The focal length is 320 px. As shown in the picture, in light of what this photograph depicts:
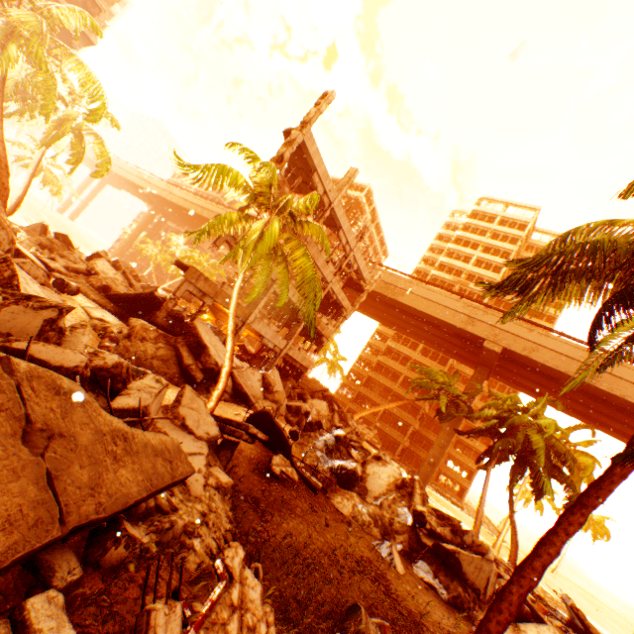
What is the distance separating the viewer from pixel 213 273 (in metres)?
53.1

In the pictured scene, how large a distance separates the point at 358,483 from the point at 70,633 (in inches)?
506

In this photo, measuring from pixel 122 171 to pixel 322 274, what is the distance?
69529 millimetres

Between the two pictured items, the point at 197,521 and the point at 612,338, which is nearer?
the point at 197,521

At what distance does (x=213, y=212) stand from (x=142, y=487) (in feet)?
192

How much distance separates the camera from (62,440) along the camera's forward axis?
323cm

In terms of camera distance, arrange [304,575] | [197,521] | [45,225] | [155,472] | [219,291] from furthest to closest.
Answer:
[45,225] → [219,291] → [304,575] → [197,521] → [155,472]

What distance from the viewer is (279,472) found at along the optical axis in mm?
10141

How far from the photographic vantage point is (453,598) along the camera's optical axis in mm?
9555

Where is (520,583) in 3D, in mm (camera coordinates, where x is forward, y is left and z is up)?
(6734, -4325, -5672)

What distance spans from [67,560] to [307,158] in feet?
59.6

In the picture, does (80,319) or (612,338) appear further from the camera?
(80,319)

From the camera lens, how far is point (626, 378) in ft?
85.7

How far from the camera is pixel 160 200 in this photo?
6831 cm

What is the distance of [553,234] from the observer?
56000 mm

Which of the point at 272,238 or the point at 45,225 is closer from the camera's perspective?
the point at 272,238

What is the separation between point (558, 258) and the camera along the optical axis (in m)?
6.82

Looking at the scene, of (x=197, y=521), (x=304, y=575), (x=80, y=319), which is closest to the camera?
(x=197, y=521)

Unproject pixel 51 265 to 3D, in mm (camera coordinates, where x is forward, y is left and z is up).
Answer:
(13648, 11452, 2197)

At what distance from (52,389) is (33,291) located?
7141 mm

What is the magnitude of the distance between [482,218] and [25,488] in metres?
65.7

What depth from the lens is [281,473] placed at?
1025 cm

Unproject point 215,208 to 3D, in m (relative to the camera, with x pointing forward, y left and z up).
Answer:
(56.12, 17.98, 19.21)
